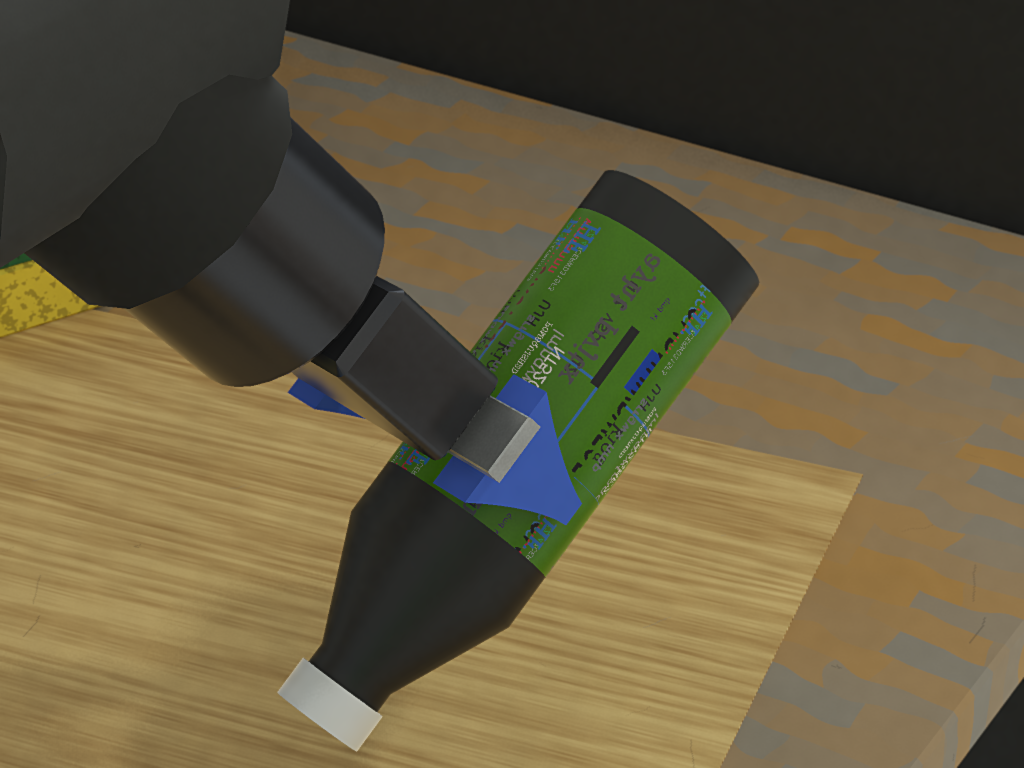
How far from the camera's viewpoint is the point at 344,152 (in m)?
1.191

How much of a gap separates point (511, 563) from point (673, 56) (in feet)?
1.692

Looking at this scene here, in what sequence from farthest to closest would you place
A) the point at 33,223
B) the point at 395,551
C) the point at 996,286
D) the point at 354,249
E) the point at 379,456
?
the point at 996,286 → the point at 379,456 → the point at 395,551 → the point at 354,249 → the point at 33,223

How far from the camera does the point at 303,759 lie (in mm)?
811

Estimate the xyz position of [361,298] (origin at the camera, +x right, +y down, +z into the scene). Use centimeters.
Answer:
(-4.0, -2.3, 66.5)

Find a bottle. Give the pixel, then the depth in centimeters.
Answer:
[607,393], 73.7 centimeters

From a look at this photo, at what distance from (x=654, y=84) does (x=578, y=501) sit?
516 mm

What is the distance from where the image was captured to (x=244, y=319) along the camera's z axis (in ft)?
2.134

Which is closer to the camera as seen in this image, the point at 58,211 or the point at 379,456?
the point at 58,211

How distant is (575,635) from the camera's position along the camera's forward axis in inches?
34.20

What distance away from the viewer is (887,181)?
116.3 centimetres

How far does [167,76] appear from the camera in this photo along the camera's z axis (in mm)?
596

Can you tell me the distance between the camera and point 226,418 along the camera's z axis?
98.7cm

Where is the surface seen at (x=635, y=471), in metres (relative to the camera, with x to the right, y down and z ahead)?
(0.048, 0.034, 0.957)

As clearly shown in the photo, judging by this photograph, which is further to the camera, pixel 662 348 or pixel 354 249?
pixel 662 348

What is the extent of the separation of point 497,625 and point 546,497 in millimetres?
50

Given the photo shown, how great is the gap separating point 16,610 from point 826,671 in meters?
0.286

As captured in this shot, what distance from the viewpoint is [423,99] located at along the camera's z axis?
4.075ft
